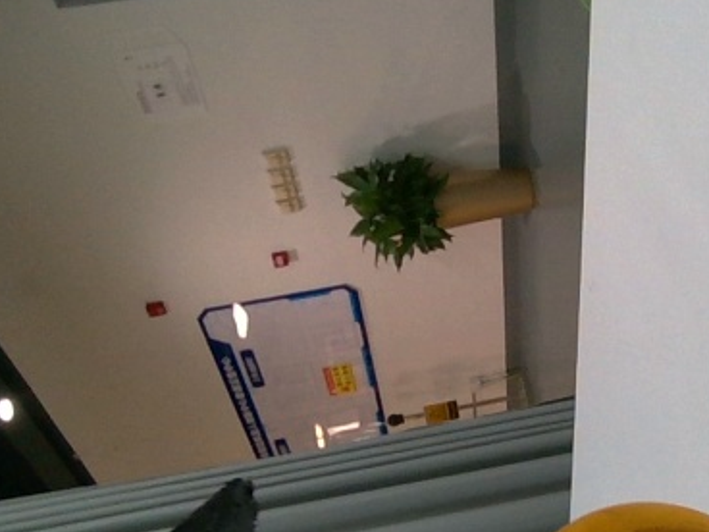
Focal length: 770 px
Estimate how far from the lens the spot at column 684, row 81 is.
roughly 12 inches
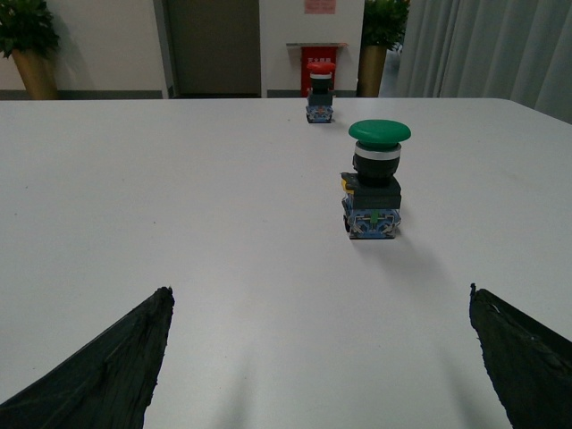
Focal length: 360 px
Estimate how far from the lens the spot at column 505, row 167 is.
roughly 15 inches
